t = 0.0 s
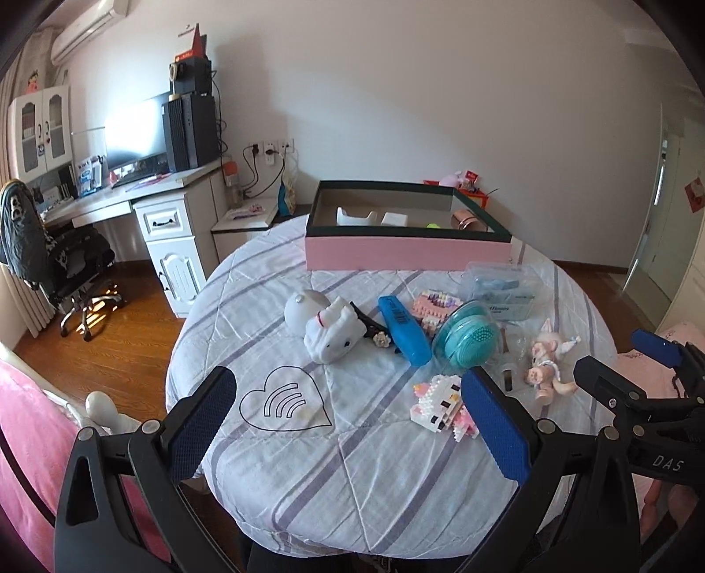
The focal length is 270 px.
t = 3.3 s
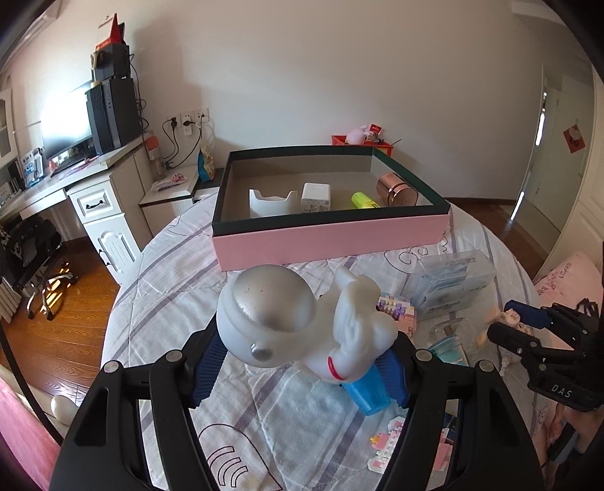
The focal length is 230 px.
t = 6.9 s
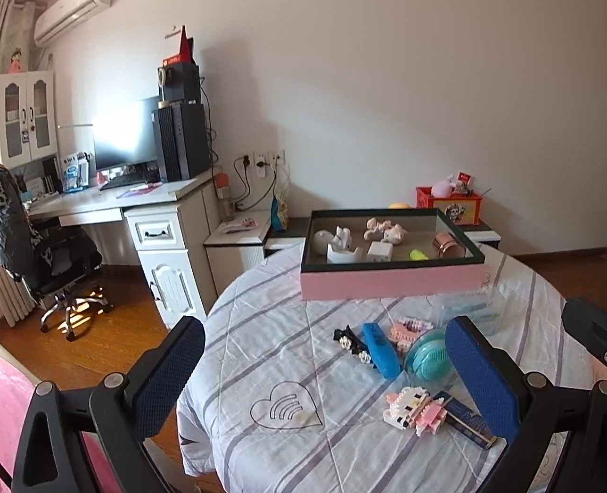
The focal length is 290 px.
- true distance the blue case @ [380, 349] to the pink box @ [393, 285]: 0.14 m
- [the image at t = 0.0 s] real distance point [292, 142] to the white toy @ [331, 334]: 1.41 m
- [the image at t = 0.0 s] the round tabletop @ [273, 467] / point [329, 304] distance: 0.14 m
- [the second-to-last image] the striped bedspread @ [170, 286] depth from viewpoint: 0.22 m
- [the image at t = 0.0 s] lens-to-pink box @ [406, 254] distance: 0.34 m
